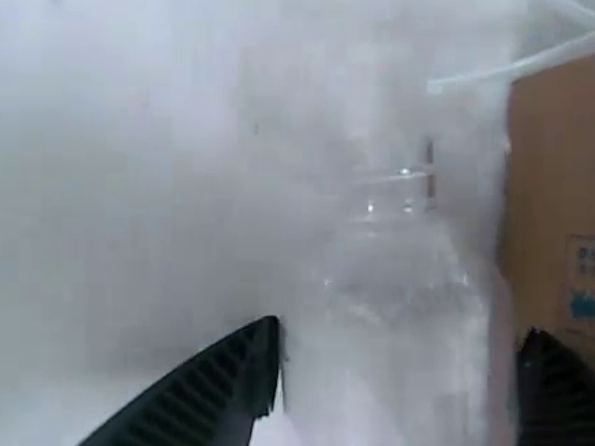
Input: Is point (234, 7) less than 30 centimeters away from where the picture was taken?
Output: yes
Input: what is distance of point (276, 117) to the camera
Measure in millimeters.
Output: Point (276, 117) sits about 144 millimeters away.
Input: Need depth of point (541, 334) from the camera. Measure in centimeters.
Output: Depth: 13.5 centimeters.
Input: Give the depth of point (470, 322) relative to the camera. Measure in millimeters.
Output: Depth: 155 millimeters.
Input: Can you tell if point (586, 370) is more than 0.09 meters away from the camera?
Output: yes
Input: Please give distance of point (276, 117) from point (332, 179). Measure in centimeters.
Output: Estimated: 2.0 centimeters.
